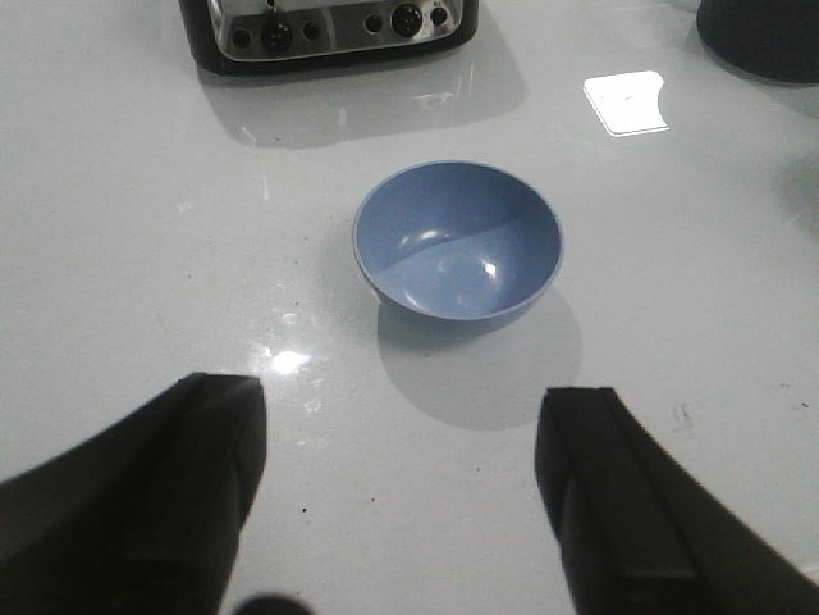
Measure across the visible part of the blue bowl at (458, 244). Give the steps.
Actual size ~ 13.3 cm
Opposite edges: (356, 221), (559, 262)
Apparent size = sqrt((559 - 356)**2 + (262 - 221)**2) = 207 px
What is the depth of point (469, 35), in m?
0.593
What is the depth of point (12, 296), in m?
0.437
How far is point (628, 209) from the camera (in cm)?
48.8
